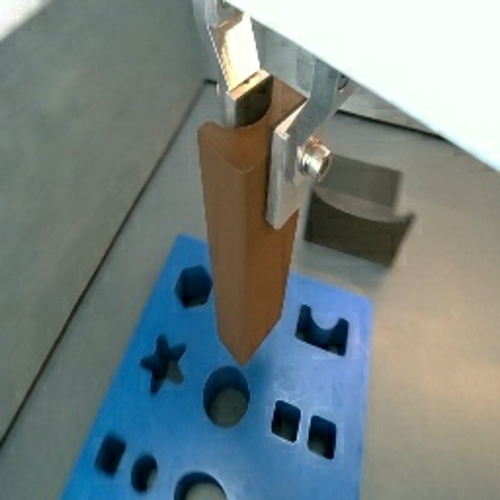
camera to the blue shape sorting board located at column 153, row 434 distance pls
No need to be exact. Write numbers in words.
twenty-seven centimetres

